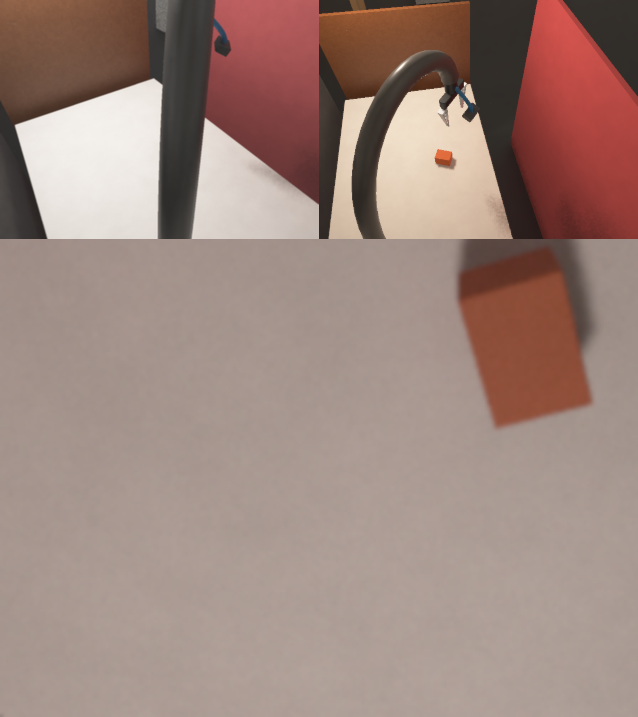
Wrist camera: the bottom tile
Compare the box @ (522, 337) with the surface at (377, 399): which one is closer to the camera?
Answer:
box @ (522, 337)
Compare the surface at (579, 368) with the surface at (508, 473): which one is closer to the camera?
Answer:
surface at (579, 368)
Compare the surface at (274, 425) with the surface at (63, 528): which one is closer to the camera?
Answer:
surface at (274, 425)
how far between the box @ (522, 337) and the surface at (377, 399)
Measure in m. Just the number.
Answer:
0.100
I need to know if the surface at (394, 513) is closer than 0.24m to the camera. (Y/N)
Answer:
N
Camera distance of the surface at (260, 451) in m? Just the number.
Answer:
0.406
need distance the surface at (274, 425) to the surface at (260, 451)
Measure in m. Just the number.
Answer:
0.019
